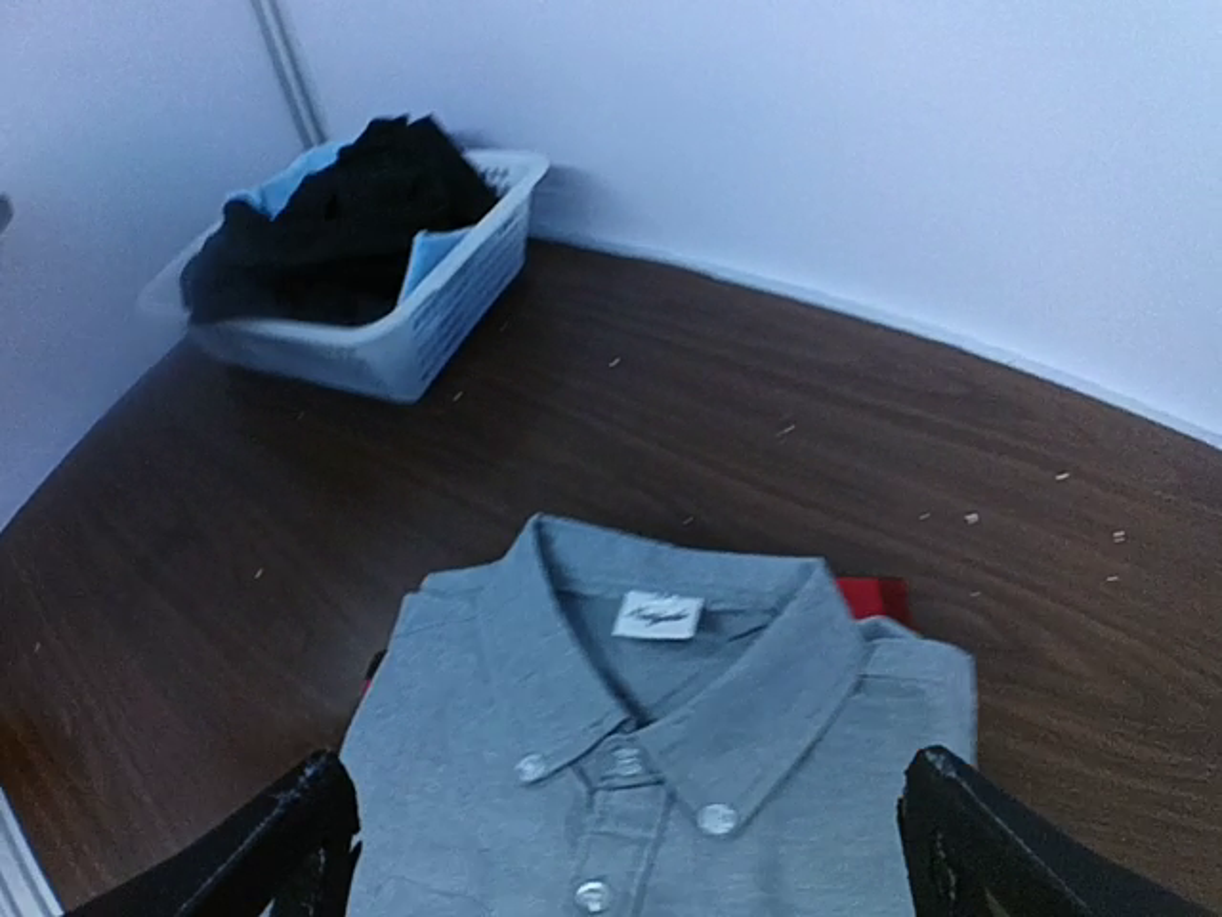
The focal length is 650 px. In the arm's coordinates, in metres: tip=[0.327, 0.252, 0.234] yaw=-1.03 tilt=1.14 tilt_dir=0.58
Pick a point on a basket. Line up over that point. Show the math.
Basket: at (388, 358)
Where the gripper would land: (676, 873)
Error right in the image: about -0.179 m
Error up in the image: about 0.315 m
Image right, in the arm's axes = (cos(yaw), sin(yaw)) = (cos(-1.03), sin(-1.03)) = (0.515, -0.857)
Image up, in the arm's axes = (-sin(yaw), cos(yaw)) = (0.857, 0.515)
Move = error right * image right + error up * image up = -0.179 * (0.515, -0.857) + 0.315 * (0.857, 0.515) = (0.178, 0.316) m
Target = tip + move = (0.327, 0.252) + (0.178, 0.316) = (0.505, 0.568) m
Distance to move = sqrt(0.178^2 + 0.316^2) = 0.363 m
Lined up already (within 0.02 m)? 0.363 >= 0.02, so no
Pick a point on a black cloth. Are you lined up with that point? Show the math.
Black cloth: at (325, 262)
Where the gripper would land: (676, 873)
Error right in the image: about -0.230 m
Error up in the image: about 0.375 m
Image right, in the arm's axes = (cos(yaw), sin(yaw)) = (cos(-1.03), sin(-1.03)) = (0.515, -0.857)
Image up, in the arm's axes = (-sin(yaw), cos(yaw)) = (0.857, 0.515)
Move = error right * image right + error up * image up = -0.230 * (0.515, -0.857) + 0.375 * (0.857, 0.515) = (0.203, 0.390) m
Target = tip + move = (0.327, 0.252) + (0.203, 0.390) = (0.530, 0.642) m
Distance to move = sqrt(0.203^2 + 0.390^2) = 0.440 m
Lined up (within 0.02 m)? 0.440 >= 0.02, so no
